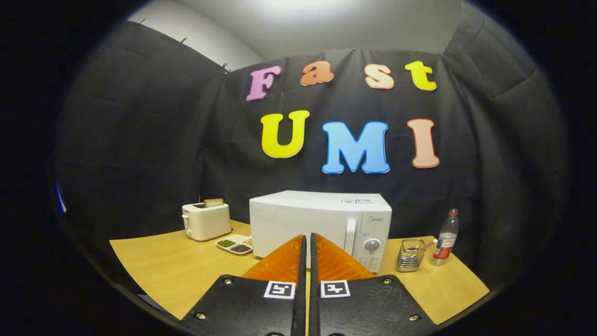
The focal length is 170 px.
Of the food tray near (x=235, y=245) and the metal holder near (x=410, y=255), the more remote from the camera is the food tray.
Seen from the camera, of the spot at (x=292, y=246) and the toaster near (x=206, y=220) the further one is the toaster near (x=206, y=220).
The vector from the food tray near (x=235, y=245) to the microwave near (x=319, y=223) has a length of 39.1 centimetres.
